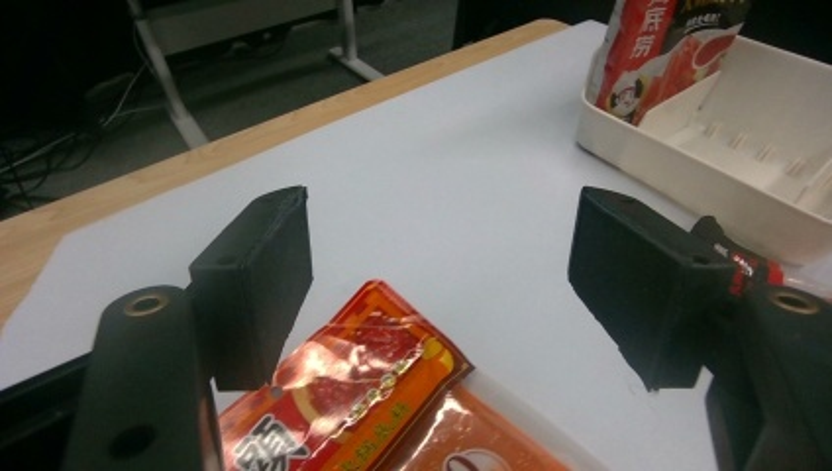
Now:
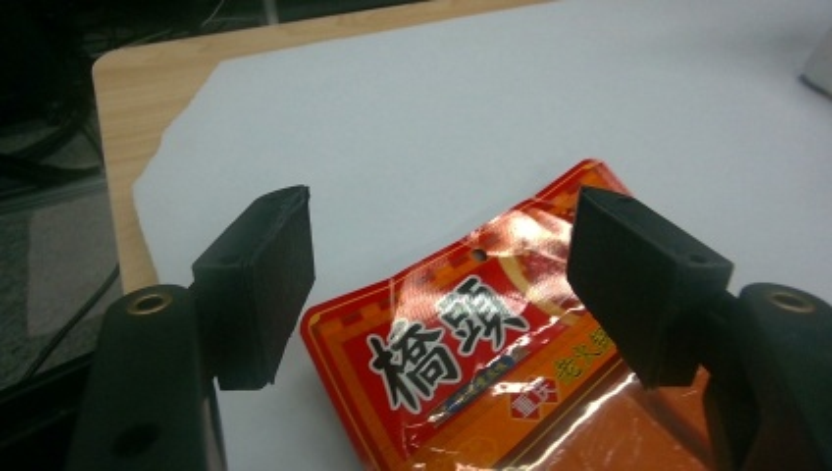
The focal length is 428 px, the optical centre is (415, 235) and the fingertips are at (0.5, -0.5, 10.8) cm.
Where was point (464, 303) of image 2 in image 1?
[256, 443]
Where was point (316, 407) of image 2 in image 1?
out of view
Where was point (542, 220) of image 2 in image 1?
[332, 346]
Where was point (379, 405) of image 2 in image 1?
out of view
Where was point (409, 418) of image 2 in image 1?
out of view
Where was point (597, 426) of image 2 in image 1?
out of view
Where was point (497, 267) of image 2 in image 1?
[290, 401]
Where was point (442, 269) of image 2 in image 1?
[242, 414]
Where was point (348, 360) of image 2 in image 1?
out of view
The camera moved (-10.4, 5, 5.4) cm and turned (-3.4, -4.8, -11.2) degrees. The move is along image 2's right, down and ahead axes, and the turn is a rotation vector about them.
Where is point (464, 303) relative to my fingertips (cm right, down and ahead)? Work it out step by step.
In image 1: (256, 443)
Lens distortion: small
With the camera's turn undone = (256, 443) rotated by (3.4, 4.8, 11.2) degrees = (266, 378)
Shift in x = 266 - 464 = -198 px
Pixels from centre = 266 - 415 = -149 px
Depth = (focal length × move right - pixels from centre × move ahead) / shift = (428 × (-10.4) - (-149) × 5.4) / (-198) = (-4451.2 - (-804.6)) / (-198) = -3646.6 / (-198) = 18.4 cm
Right of the camera = (x - centre x) × depth / focal length = (464 - 415) × 18.4 / 428 = 2.1 cm
Down from the camera = (y - centre y) × depth / focal length = (303 - 235) × 18.4 / 428 = 2.9 cm
Offset = (right, down, depth) - fingertips = (2.1, 2.9, 18.4) - (0.5, -0.5, 10.8) = (1.6, 3.4, 7.6) cm
Between the fingers? no
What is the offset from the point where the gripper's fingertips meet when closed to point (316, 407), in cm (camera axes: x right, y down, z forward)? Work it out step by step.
In image 1: out of view, so can't triangulate
Depth by eye ≈ 15.6 cm
Right of the camera = (x - centre x) × depth / focal length = (316 - 415) × 15.6 / 428 = -3.6 cm
Down from the camera = (y - centre y) × depth / focal length = (407 - 235) × 15.6 / 428 = 6.3 cm
Offset = (right, down, depth) - fingertips = (-3.6, 6.3, 15.6) - (0.5, -0.5, 10.8) = (-4.1, 6.8, 4.8) cm
Between the fingers? no
